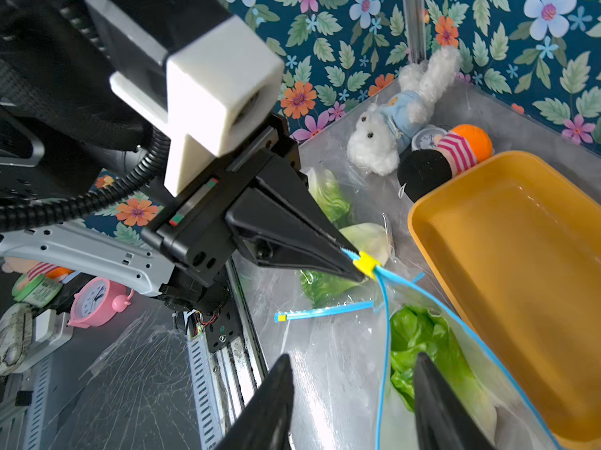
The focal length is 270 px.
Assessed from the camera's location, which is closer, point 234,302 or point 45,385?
point 234,302

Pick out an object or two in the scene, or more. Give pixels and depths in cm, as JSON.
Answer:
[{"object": "striped doll", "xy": [458, 149], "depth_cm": 43.3}, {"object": "white plush bunny", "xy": [388, 124], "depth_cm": 53.4}]

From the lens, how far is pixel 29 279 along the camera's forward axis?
32.08 inches

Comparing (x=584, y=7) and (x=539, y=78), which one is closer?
(x=584, y=7)

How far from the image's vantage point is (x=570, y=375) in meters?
0.306

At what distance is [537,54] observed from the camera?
0.419m

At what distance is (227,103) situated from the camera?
8.0cm

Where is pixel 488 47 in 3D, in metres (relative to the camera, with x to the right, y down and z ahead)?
(0.404, -0.360, 0.506)

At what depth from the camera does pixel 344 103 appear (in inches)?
30.49

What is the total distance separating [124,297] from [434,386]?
83.4 cm

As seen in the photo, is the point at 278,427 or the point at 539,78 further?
the point at 539,78

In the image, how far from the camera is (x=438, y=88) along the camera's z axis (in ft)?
1.694

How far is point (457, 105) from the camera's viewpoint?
0.595m

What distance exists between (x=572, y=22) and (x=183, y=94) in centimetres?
59.1

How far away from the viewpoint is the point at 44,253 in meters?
0.415

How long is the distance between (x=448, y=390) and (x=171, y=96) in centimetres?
11.1

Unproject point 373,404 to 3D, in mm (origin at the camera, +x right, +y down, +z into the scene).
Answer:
(115, 258, 405)

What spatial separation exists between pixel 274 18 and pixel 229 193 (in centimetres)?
59.4
